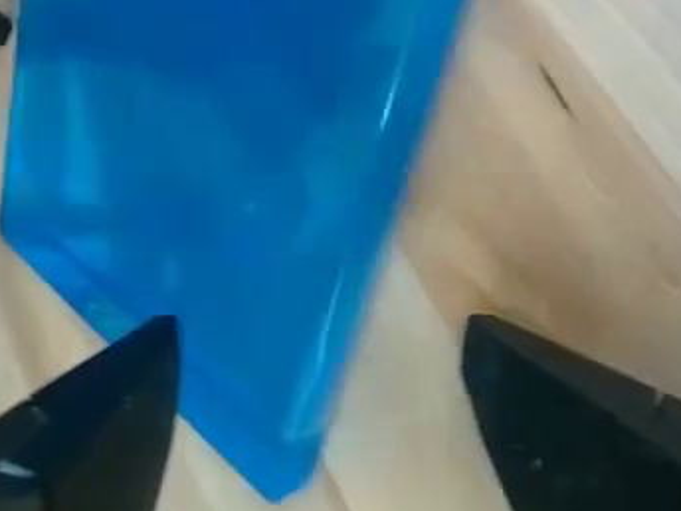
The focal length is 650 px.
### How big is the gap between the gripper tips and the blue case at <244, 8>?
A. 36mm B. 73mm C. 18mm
B. 73mm

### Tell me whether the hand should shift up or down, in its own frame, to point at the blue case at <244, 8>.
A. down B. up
B. up

